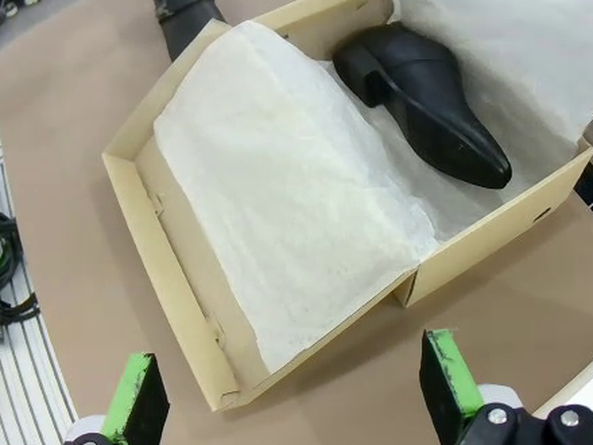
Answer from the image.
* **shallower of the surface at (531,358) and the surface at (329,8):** the surface at (531,358)
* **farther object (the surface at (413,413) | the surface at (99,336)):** the surface at (99,336)
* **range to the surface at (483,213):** 499 mm
